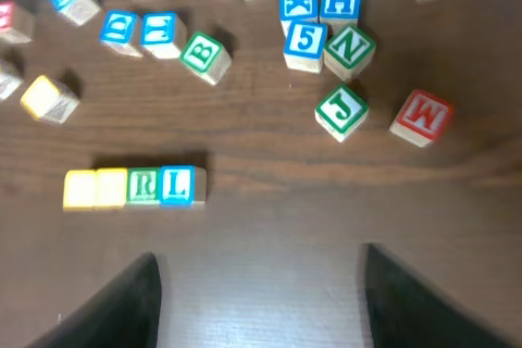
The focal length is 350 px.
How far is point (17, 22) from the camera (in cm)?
36.1
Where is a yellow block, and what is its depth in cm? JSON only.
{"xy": [81, 179], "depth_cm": 30.7}
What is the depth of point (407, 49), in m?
0.293
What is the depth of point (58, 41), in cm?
37.2
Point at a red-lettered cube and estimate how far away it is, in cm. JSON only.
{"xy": [420, 124], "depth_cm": 25.3}
